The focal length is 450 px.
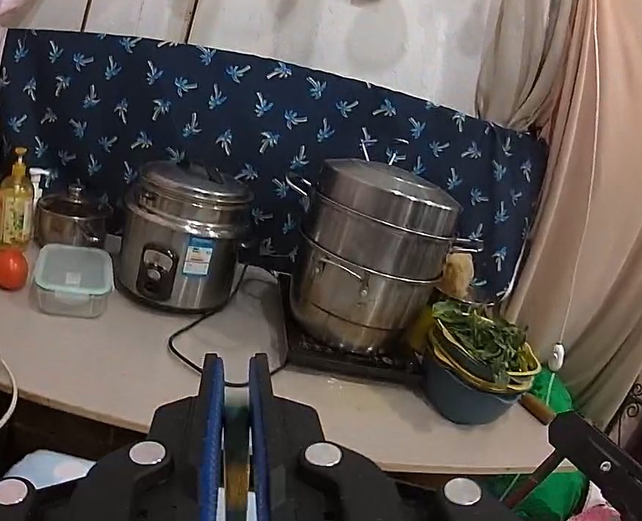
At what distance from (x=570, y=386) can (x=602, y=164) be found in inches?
28.07

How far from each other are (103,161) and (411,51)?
2.845 feet

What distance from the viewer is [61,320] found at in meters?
0.684

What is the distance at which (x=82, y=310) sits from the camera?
70.7cm

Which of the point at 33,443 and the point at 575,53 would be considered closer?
the point at 33,443

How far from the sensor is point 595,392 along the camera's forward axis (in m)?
1.216

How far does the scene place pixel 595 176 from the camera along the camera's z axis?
0.999m

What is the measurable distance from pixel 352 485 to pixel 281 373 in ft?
2.399

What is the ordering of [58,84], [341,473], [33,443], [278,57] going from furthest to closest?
[278,57] → [58,84] → [33,443] → [341,473]

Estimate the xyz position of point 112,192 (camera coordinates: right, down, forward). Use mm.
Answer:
(-521, -173, 1035)

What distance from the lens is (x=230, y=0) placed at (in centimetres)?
99.3

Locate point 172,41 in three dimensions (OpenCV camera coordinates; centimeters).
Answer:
(-35.9, -56.4, 100.4)

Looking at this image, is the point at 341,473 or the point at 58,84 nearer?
the point at 341,473

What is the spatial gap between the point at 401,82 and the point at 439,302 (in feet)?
2.007

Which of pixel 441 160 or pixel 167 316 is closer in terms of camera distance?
pixel 167 316

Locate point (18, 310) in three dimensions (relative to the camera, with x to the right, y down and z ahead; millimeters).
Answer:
(-526, 93, 659)

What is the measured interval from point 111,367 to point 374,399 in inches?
18.11

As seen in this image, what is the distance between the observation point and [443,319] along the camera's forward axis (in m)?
0.849

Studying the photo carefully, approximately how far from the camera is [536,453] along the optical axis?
2.496ft

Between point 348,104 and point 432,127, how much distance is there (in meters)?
0.225

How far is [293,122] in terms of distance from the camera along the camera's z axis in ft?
3.335

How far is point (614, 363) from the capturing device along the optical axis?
3.832 feet

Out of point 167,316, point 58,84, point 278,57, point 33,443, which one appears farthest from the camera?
point 278,57
